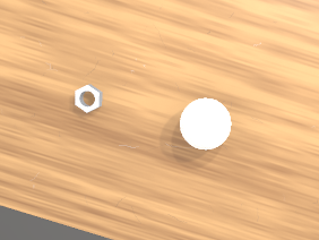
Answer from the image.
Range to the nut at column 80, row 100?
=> Roughly 41.6 centimetres.
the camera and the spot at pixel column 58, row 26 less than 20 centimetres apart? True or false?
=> False
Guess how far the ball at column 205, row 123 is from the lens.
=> Close to 37.1 centimetres.
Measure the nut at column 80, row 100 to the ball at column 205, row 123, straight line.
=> About 10.8 centimetres apart.
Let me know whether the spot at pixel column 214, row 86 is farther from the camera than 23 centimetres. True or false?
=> True
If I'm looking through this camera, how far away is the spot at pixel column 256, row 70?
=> Somewhere near 40.1 centimetres.
